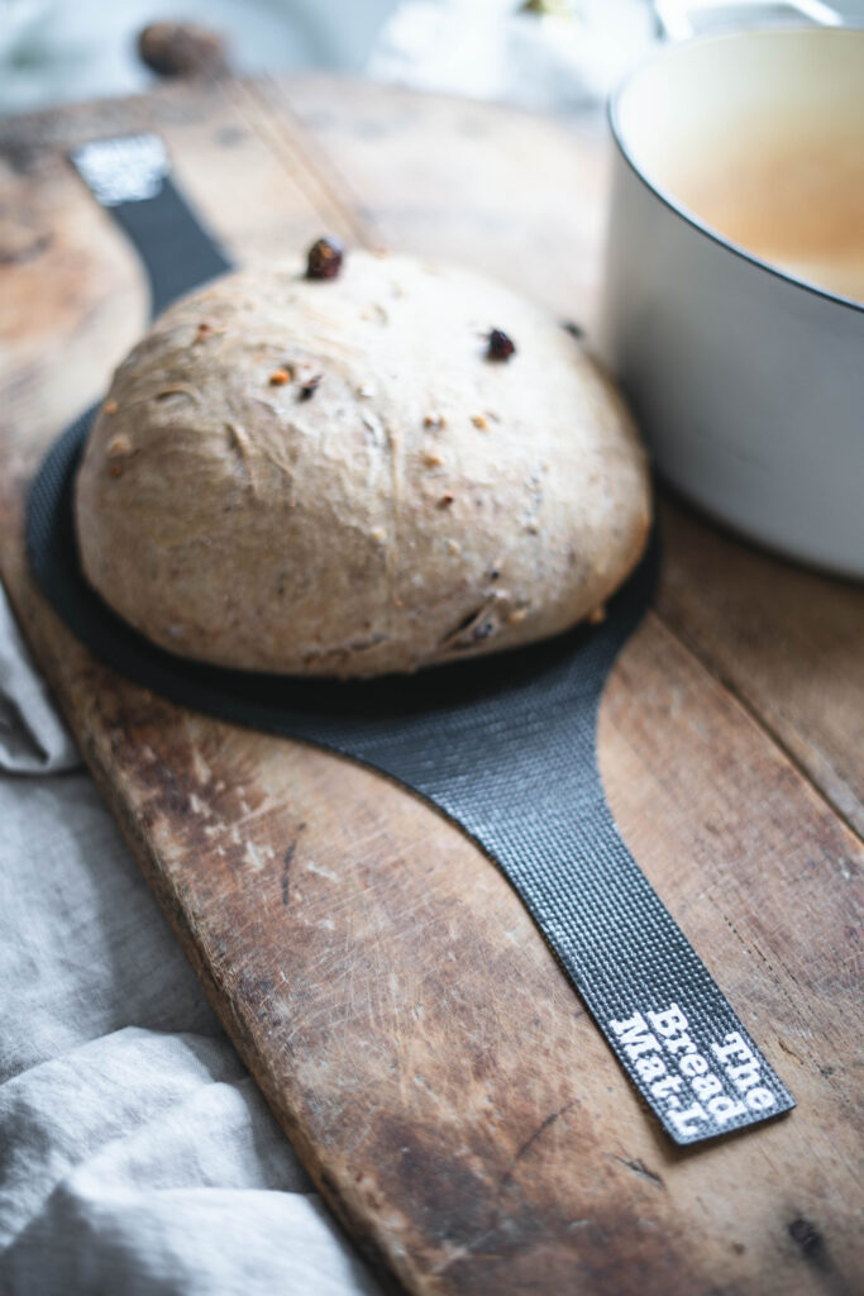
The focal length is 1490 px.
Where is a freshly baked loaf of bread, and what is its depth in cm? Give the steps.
Pixel: (357, 473)
Edge pixels: (76, 485), (644, 462)
Size in pixels = sqrt((644 - 76)^2 + (485 - 462)^2) = 568 px
Physical size ≈ 20.0 cm
Distance = focal length * physical size / size in pixels = 1490 * 20.0 / 568 = 52.5 cm
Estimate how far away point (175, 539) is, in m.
0.516
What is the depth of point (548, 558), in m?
0.530
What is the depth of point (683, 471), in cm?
61.4
